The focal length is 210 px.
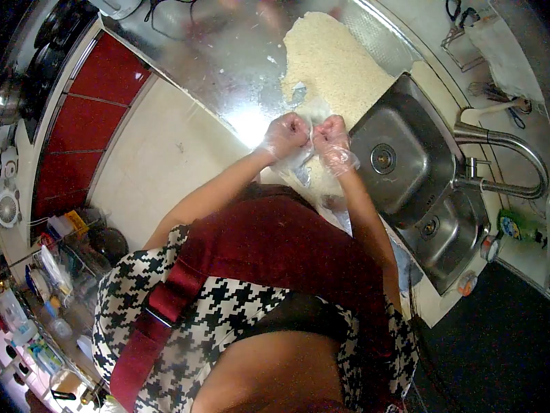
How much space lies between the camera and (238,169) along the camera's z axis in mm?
366

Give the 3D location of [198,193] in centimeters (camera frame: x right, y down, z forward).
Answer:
(-13.0, -2.1, 34.7)

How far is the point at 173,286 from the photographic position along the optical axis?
0.17 m

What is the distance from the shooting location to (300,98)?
46.8 cm

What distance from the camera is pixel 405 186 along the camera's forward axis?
698 millimetres

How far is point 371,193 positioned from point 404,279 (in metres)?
0.33

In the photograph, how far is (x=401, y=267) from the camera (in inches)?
21.60

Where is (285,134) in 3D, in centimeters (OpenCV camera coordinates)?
(2.0, -13.5, 38.1)

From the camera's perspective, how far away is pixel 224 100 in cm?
47.9

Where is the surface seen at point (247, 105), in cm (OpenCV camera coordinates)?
(-6.7, -24.8, 47.8)

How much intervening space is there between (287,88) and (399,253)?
55.4 centimetres

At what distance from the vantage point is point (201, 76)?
46.4cm

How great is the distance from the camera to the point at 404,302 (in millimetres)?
574

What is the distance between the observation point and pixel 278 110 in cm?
47.4
